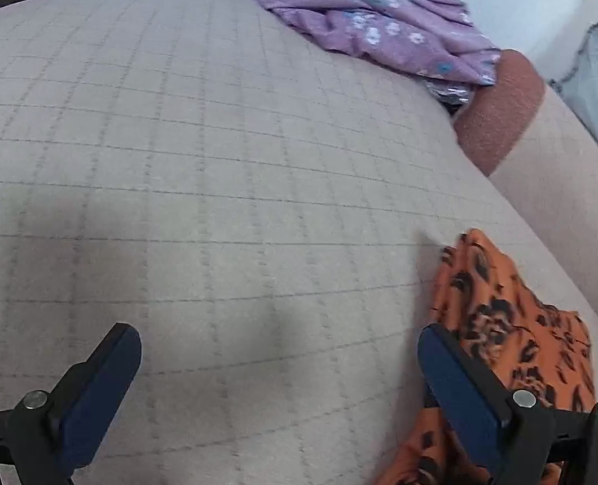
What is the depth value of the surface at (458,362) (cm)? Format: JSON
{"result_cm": 8.6}
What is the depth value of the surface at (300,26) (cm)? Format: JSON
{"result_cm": 42.2}
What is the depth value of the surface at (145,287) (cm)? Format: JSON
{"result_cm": 15.4}
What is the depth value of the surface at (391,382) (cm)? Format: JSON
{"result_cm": 19.6}
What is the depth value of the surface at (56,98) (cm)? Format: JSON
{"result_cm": 18.5}
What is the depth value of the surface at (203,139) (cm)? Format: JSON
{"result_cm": 23.2}
